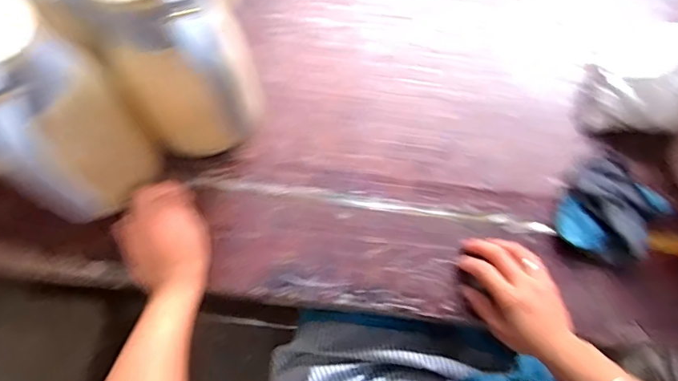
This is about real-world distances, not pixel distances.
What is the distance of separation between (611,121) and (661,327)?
0.869ft

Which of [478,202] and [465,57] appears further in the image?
[465,57]

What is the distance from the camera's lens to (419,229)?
566 mm

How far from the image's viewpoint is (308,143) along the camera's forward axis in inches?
23.52

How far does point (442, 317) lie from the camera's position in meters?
0.536

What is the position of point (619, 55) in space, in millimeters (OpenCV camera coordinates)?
(385, -185, 610)

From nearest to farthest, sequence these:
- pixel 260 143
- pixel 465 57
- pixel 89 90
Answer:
1. pixel 89 90
2. pixel 260 143
3. pixel 465 57

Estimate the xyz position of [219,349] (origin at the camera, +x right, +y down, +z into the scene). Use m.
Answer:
(-0.301, 0.398, 1.169)

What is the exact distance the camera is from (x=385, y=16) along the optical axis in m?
0.683

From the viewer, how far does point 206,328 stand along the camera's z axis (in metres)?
1.165

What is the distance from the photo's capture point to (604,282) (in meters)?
0.550

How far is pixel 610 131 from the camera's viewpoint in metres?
0.608

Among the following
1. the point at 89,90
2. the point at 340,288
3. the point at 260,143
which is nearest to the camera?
the point at 89,90

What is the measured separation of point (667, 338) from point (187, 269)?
0.559 meters

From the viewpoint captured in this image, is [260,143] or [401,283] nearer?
[401,283]

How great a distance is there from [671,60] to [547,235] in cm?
27.8

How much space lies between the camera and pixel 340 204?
569mm

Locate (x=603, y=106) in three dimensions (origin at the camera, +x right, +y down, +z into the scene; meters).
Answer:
(0.362, -0.115, 0.609)

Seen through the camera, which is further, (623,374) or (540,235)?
(540,235)

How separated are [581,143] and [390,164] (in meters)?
0.268

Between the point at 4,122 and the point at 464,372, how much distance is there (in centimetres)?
51.3

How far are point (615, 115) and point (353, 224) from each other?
384mm

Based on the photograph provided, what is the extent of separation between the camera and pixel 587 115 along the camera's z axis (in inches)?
24.38
